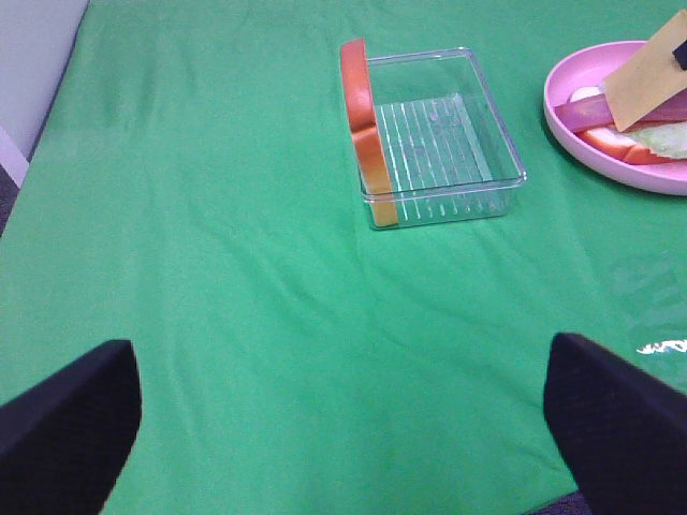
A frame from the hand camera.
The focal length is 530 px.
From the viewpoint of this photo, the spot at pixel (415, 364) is 38.0 centimeters away.
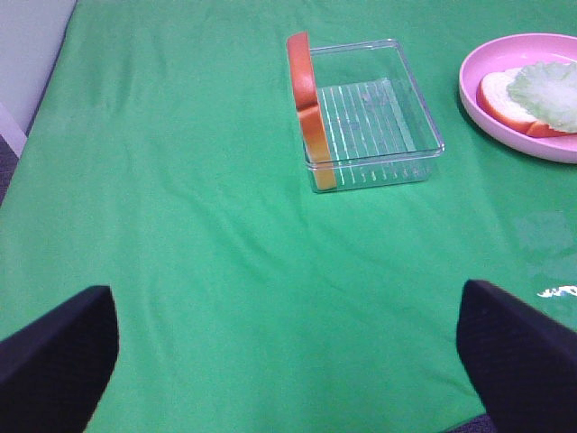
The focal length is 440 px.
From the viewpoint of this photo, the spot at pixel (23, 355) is 8.3 centimeters away.
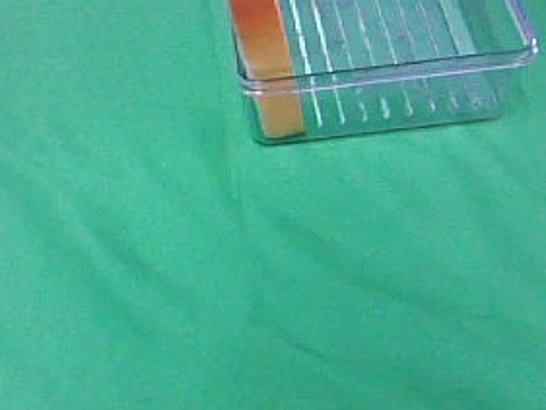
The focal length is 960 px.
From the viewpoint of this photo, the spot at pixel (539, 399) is 38.5 centimeters away.
